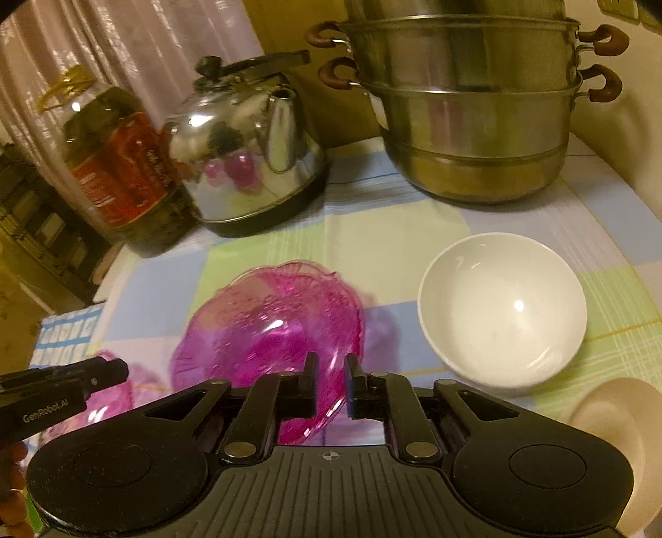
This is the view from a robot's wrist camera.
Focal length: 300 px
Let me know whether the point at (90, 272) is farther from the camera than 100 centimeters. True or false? True
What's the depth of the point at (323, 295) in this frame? Its depth is about 26.5 centimeters.
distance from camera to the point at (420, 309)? I'd estimate 19.8 centimeters.
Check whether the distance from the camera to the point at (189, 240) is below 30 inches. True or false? True
